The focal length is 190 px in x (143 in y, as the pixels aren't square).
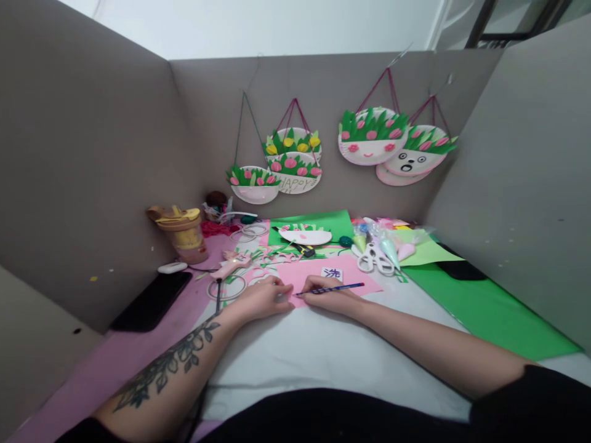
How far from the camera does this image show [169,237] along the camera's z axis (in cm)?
44.9

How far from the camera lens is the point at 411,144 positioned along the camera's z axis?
575 millimetres

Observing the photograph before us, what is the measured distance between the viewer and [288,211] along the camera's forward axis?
76.6 cm

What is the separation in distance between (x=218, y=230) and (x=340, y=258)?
1.350 feet

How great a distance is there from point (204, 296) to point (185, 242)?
0.566 feet

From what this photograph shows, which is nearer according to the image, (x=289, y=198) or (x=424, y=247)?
(x=424, y=247)

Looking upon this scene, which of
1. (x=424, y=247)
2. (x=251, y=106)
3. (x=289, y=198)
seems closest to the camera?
(x=251, y=106)

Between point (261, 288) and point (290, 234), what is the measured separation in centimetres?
27.2

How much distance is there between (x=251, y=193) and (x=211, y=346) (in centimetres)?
54.6

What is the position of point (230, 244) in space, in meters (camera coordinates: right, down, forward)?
(-0.207, 0.096, 0.600)

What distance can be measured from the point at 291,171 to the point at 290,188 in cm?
7.4

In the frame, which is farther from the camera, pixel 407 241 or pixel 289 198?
pixel 289 198

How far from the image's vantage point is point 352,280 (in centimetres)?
46.3

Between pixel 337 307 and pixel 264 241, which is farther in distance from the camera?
pixel 264 241

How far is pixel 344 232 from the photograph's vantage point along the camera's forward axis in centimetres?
64.6

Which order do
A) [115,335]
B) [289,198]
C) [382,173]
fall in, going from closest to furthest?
[115,335] → [382,173] → [289,198]

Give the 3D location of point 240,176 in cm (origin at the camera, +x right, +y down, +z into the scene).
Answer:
(-18.5, -20.1, 64.0)

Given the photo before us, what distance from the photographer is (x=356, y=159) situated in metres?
0.580

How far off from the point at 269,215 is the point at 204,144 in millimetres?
382

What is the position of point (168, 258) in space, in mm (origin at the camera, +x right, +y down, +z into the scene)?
(-327, 127, 479)

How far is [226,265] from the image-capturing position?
471 millimetres

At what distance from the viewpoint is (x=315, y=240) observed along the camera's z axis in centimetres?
58.6

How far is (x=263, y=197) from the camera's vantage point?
670 millimetres
